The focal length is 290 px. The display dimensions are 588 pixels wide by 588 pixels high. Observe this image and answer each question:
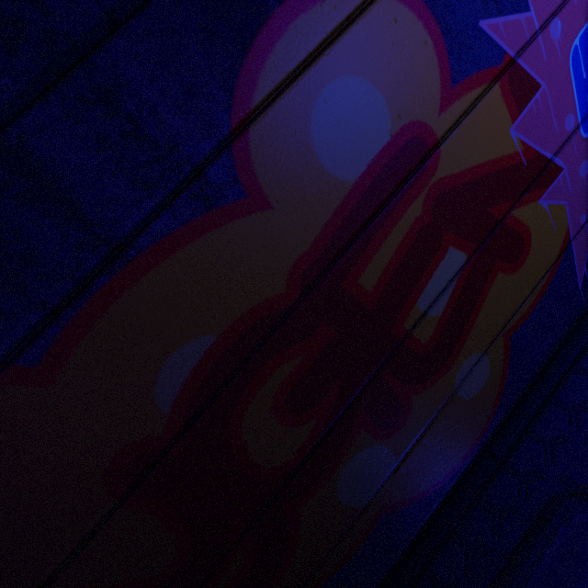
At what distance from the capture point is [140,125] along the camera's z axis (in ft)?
4.21

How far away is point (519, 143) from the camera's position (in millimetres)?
2223

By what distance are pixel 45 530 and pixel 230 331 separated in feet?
4.45

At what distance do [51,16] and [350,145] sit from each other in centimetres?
134

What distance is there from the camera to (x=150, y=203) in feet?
4.47

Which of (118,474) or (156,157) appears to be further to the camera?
(118,474)

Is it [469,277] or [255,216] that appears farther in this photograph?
[469,277]

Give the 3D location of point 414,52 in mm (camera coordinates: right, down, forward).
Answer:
(706, -1410, 1719)

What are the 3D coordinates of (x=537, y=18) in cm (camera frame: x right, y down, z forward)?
(168, -190, 203)

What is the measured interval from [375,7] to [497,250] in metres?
1.88

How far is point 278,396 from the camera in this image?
1.87 m

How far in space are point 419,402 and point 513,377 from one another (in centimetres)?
122

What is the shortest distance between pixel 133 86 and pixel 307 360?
5.41 feet

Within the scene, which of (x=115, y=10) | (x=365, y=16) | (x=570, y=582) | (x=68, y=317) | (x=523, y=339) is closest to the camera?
(x=115, y=10)

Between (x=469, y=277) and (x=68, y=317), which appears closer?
(x=68, y=317)

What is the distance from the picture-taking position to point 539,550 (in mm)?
2303

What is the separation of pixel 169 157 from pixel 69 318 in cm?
86

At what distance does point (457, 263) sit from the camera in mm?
2244

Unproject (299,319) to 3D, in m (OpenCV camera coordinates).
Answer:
(0.04, 0.16, 1.81)

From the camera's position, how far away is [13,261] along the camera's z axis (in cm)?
121

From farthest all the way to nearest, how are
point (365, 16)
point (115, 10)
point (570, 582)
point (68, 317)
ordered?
point (570, 582) > point (365, 16) > point (68, 317) > point (115, 10)

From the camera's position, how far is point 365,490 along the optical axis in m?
2.40

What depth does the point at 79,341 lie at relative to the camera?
4.50 feet
